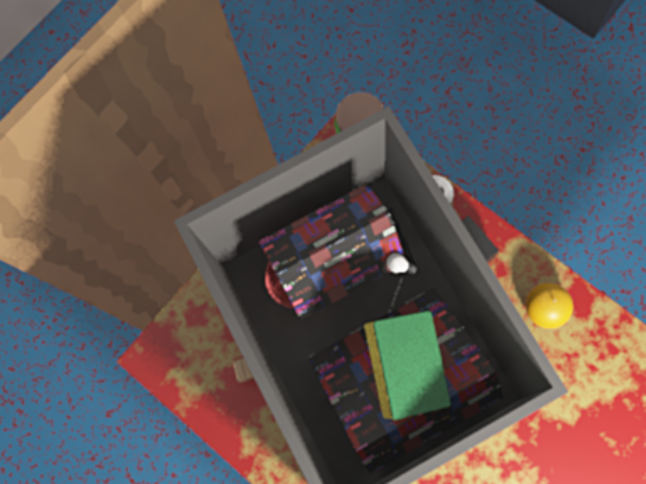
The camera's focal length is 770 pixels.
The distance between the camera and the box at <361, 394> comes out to 98.3 centimeters.
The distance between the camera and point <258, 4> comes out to 231.4 centimeters.
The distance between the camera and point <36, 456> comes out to 201.4 centimeters.
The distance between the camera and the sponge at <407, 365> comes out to 90.2 centimeters.
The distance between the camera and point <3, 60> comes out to 232.6 centimeters.
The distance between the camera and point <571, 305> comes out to 105.3 centimeters.
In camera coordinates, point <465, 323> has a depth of 110.0 centimeters.
